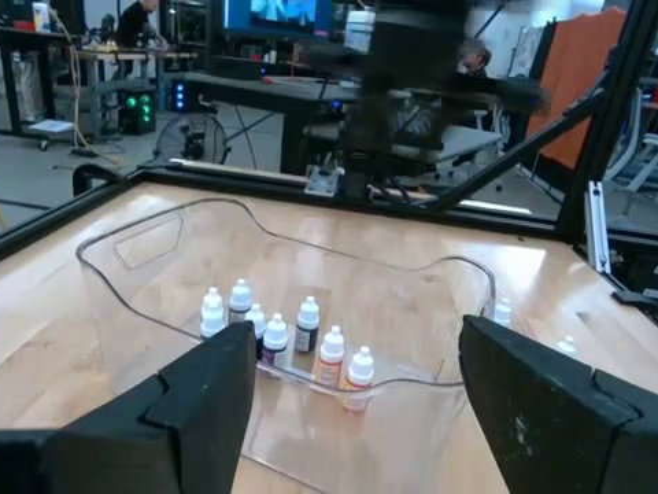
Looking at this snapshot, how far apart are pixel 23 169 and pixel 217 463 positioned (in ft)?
12.68

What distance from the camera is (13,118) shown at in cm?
347.3

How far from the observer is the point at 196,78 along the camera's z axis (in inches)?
48.27

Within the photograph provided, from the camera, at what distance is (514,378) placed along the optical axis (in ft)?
0.27

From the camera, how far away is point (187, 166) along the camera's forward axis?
0.80 meters

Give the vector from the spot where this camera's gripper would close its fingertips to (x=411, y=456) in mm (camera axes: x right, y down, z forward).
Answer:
(49, 119, 185)

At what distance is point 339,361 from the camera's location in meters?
0.34

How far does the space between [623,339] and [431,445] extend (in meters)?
0.30

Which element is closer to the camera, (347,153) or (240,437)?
(240,437)

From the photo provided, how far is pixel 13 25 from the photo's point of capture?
11.260 ft

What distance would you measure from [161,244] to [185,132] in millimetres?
3146

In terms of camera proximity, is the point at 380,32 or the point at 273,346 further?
the point at 273,346

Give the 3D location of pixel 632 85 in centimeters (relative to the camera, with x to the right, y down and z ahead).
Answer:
(43.0, -22.8, 64.1)

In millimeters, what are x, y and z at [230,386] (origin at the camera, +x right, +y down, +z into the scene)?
(-19, 26, 83)

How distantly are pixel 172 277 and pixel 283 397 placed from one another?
8.32 inches

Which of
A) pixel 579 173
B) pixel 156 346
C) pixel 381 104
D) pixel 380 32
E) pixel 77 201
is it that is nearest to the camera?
pixel 380 32

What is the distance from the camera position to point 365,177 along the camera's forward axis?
0.75m

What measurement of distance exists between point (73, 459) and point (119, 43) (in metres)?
4.44

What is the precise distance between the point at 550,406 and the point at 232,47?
51.74 inches

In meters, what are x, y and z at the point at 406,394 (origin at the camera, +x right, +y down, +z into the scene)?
(0.061, 0.116, 0.349)

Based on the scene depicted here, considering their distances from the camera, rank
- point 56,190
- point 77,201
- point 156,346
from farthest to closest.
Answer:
point 56,190 → point 77,201 → point 156,346

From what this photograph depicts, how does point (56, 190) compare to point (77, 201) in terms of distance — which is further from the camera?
point (56, 190)

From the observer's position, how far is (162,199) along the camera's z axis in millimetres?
676

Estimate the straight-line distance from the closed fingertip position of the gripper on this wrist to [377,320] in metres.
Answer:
0.35

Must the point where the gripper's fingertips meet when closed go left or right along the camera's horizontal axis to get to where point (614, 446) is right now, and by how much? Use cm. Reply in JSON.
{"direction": "right", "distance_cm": 3.1}

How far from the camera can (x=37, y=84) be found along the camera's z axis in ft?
11.52

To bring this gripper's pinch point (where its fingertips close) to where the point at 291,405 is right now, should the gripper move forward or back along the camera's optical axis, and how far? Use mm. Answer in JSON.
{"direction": "forward", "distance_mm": 214}
